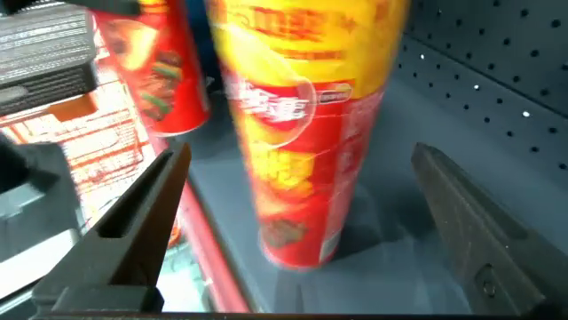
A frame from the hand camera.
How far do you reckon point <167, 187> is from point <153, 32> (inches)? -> Somewhere around 6.8 in.
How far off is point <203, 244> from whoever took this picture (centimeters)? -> The camera is 25.8 cm from point <203, 244>.
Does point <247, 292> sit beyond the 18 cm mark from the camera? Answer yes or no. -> yes
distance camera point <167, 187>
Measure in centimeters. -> Estimated at 9.7 cm.
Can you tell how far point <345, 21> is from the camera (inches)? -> 4.1 in from the camera.
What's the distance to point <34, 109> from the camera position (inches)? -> That's 22.2 in.
